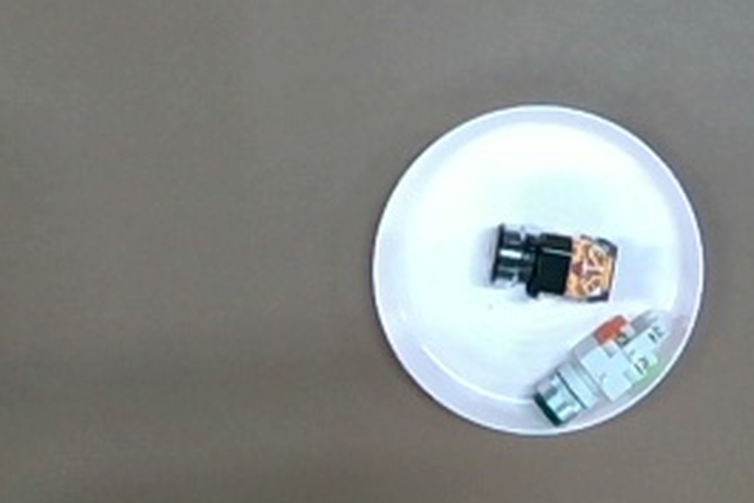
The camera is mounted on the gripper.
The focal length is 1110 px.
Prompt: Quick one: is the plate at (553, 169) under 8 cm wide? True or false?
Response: false

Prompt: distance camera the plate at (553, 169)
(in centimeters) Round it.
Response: 62

